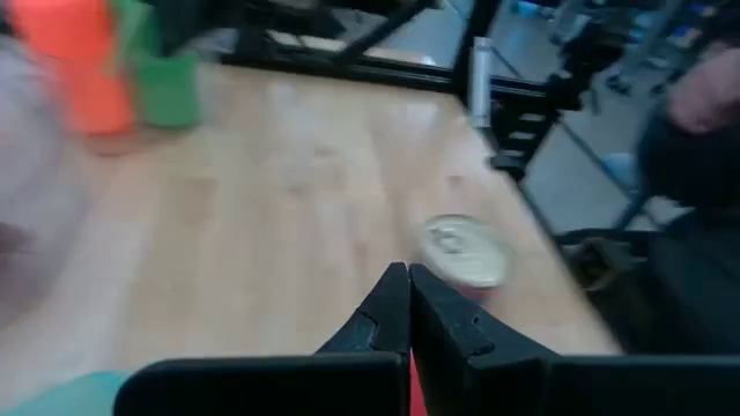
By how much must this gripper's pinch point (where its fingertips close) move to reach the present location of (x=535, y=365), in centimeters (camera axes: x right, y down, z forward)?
(0.7, -0.3, -7.0)

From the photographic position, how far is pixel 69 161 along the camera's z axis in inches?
14.32

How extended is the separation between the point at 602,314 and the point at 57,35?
559mm

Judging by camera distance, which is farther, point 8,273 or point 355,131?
point 355,131

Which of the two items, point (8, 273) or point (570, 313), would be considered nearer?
point (8, 273)

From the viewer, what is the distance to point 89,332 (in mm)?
253

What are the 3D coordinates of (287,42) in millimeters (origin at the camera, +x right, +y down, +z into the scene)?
(-143, -283, 620)

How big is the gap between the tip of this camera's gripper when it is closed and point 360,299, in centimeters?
21.6

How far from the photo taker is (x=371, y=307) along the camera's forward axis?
3.02 inches

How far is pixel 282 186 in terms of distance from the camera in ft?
1.316

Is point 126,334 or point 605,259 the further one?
point 605,259

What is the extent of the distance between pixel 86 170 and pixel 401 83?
0.476 m

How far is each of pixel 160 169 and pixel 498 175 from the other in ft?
1.346

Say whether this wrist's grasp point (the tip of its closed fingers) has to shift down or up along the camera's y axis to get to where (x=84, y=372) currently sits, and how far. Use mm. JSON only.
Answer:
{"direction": "down", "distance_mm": 83}

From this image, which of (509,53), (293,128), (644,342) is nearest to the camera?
(644,342)

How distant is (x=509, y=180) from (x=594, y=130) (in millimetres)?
2685

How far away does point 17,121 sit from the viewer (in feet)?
1.270

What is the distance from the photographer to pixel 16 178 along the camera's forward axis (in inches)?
13.22

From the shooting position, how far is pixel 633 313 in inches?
13.90

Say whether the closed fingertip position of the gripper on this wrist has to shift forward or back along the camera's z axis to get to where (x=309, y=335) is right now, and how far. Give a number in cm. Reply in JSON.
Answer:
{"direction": "forward", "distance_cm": 17.4}

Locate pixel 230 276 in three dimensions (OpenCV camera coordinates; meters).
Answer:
(-0.117, 0.053, 0.308)

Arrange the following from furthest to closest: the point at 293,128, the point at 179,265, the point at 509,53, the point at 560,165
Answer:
the point at 509,53, the point at 560,165, the point at 293,128, the point at 179,265

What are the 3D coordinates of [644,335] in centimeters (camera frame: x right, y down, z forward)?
(25.4, 11.6, 34.7)

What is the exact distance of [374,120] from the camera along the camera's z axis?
54.4cm

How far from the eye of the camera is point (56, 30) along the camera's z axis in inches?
12.57

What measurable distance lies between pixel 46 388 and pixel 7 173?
0.225m

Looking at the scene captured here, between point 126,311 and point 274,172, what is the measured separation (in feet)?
0.655
